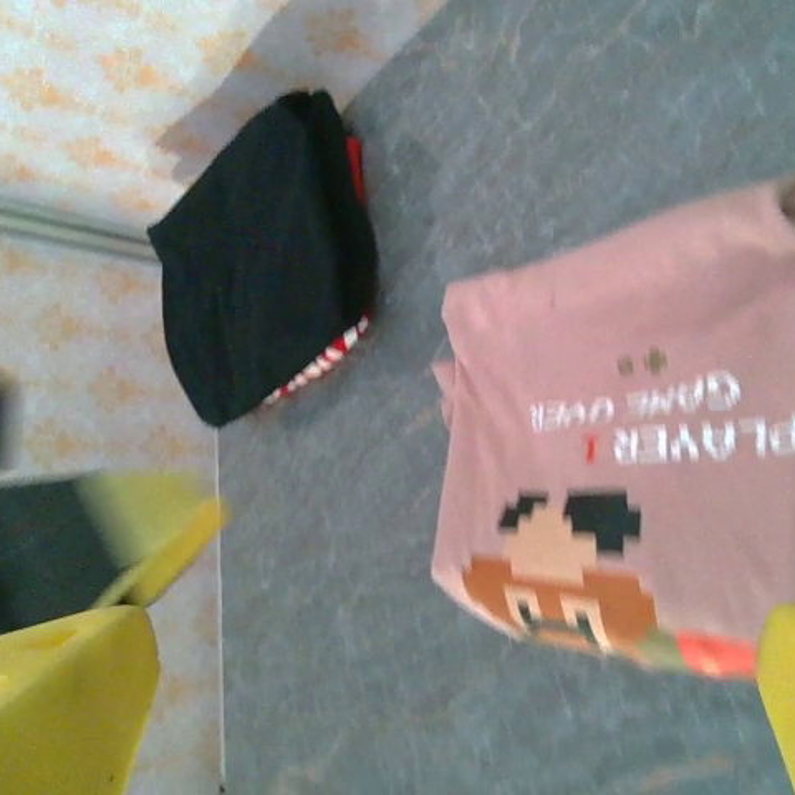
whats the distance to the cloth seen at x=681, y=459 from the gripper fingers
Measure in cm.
19.8cm
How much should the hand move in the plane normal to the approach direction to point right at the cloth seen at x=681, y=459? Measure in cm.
right: 9.4cm, then down: 7.0cm
